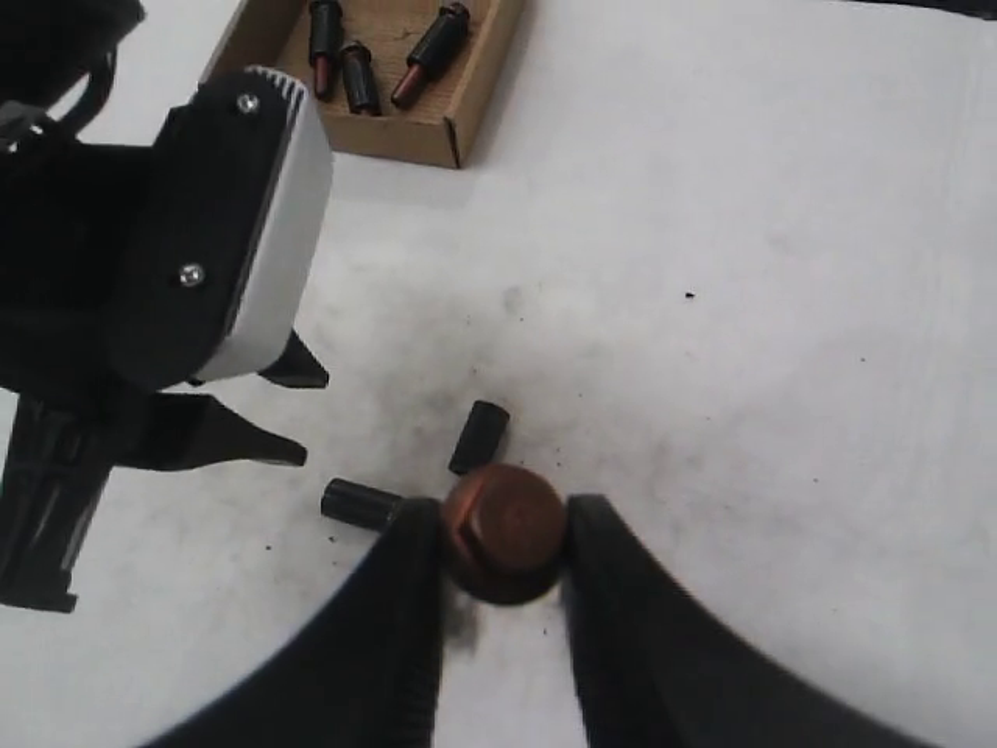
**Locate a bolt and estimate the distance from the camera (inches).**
(502, 535), 4.1 inches

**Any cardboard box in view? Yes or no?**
yes

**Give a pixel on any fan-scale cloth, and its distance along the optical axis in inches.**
no fan-scale cloth in view

